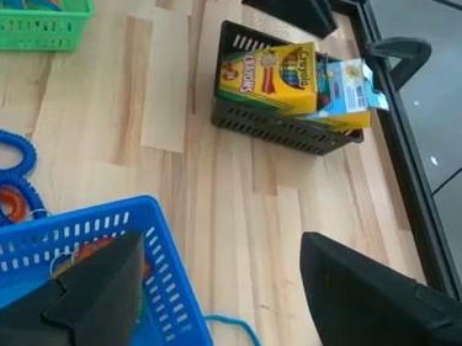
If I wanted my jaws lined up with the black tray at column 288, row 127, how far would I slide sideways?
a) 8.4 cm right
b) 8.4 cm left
a
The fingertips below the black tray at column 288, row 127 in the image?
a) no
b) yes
b
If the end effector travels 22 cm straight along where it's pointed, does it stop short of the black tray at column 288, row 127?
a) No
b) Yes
b
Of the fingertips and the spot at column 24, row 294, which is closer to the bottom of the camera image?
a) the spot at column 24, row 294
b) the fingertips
a
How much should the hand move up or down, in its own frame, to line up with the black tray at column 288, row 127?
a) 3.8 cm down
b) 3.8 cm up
a
